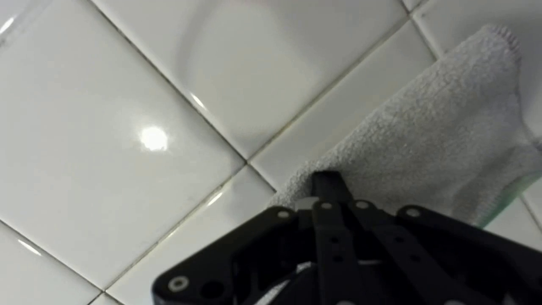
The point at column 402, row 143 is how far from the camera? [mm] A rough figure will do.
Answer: 158 mm
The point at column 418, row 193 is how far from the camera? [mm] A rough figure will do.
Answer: 175 mm
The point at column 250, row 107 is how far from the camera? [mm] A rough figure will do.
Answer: 158 mm
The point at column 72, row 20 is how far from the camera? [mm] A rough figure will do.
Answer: 137 mm
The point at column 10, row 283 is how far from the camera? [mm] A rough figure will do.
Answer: 169 mm
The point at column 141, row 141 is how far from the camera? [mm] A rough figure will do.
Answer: 156 mm
